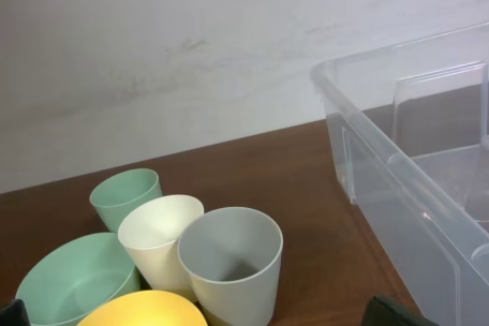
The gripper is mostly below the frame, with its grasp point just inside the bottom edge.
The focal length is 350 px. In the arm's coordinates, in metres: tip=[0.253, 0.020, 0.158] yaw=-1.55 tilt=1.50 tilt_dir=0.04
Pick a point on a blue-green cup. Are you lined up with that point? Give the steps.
Blue-green cup: at (131, 188)
Spot straight below the gripper: below the picture
Error right in the picture: about -0.109 m
Error up in the picture: about 0.291 m
Picture right, in the arm's axes = (cos(yaw), sin(yaw)) = (cos(-1.55), sin(-1.55)) = (0.021, -1.000)
Picture up, in the arm's axes = (-sin(yaw), cos(yaw)) = (1.000, 0.021)
Move = error right * picture right + error up * picture up = -0.109 * (0.021, -1.000) + 0.291 * (1.000, 0.021) = (0.289, 0.115) m
Target = tip + move = (0.253, 0.020) + (0.289, 0.115) = (0.542, 0.135) m
Distance to move = sqrt(0.289^2 + 0.115^2) = 0.311 m
Lined up (within 0.02 m)? 0.311 >= 0.02, so no
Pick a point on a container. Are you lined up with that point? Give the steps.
Container: at (433, 98)
Spot straight below the gripper: below the picture
Error right in the picture: about 0.258 m
Error up in the picture: about 0.342 m
Picture right, in the arm's axes = (cos(yaw), sin(yaw)) = (cos(-1.55), sin(-1.55)) = (0.021, -1.000)
Picture up, in the arm's axes = (-sin(yaw), cos(yaw)) = (1.000, 0.021)
Move = error right * picture right + error up * picture up = 0.258 * (0.021, -1.000) + 0.342 * (1.000, 0.021) = (0.347, -0.251) m
Target = tip + move = (0.253, 0.020) + (0.347, -0.251) = (0.600, -0.231) m
Distance to move = sqrt(0.347^2 + (-0.251)^2) = 0.428 m
Lined up (within 0.02 m)? 0.428 >= 0.02, so no
